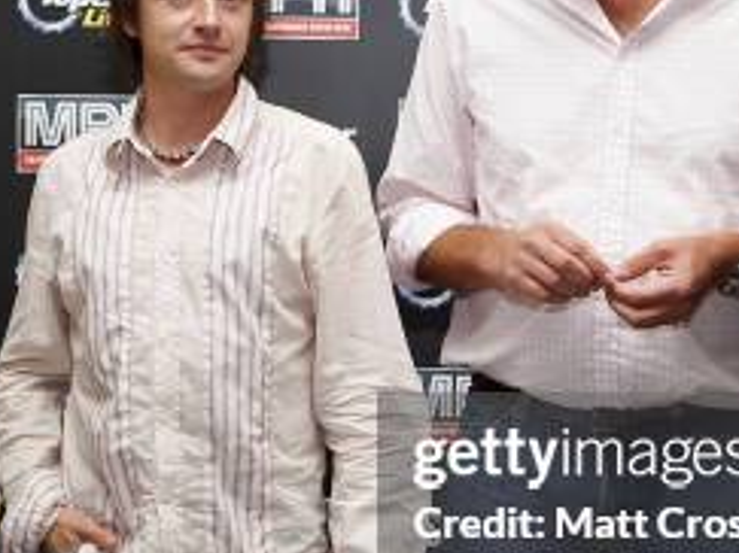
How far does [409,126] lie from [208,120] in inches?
16.2

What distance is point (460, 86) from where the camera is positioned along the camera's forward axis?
2702 millimetres

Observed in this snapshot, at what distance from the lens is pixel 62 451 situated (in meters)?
2.50

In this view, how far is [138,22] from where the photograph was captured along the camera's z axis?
2507mm

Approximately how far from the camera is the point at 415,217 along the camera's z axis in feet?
8.75

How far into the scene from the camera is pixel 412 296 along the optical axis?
412 centimetres

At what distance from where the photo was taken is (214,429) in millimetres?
2396

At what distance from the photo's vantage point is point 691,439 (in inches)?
103

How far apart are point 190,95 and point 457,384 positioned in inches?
68.9

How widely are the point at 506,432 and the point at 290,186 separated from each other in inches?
21.5

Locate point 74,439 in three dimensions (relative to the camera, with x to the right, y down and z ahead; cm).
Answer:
(-44, 25, 247)

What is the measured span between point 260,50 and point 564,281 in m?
0.62

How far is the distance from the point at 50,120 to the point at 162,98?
4.64 feet

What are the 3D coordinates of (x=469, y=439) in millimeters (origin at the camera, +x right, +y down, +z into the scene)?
(158, 259, 2664)

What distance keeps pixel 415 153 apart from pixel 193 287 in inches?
21.1

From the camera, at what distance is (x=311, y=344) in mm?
2448

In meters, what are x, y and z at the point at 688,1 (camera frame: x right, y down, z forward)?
(0.49, -0.43, 2.64)

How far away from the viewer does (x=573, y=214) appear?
8.45 feet
